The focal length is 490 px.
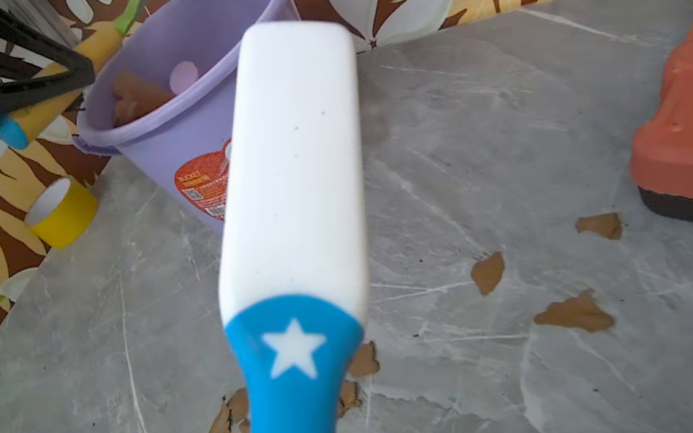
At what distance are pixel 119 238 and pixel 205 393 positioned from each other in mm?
291

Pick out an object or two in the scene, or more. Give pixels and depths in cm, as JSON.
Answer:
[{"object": "white-headed brush", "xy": [294, 164], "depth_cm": 12.2}]

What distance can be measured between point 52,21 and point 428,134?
0.624 m

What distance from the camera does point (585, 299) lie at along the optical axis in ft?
1.016

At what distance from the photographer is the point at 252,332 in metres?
0.099

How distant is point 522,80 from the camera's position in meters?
0.448

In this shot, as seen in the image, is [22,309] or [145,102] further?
[22,309]

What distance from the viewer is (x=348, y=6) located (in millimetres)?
594

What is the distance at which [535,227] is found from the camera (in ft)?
1.168

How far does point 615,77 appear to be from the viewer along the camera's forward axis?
40.6 centimetres

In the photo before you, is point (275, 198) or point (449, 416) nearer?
point (275, 198)

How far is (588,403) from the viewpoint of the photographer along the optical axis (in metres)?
0.278

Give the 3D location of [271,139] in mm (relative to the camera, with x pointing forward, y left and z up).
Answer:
(125, 20, 19)

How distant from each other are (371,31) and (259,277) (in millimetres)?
556

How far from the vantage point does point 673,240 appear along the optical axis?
0.313 metres

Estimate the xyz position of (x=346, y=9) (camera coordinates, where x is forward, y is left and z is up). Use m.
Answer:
(0.599, 0.004, 0.234)

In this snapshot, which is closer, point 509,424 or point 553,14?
point 509,424

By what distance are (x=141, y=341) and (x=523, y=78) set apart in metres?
0.418
